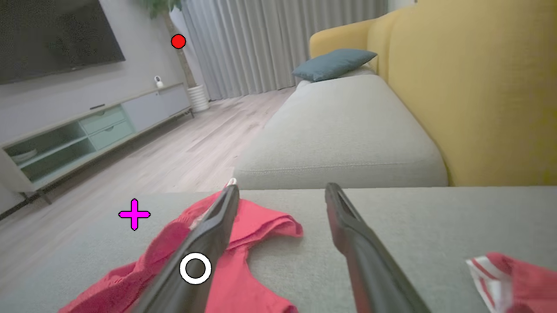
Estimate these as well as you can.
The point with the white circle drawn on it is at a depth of 0.07 metres.
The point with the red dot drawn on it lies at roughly 3.02 metres from the camera.
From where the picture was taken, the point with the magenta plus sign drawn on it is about 0.46 metres away.
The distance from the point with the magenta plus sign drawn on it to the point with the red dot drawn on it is 3.42 metres.
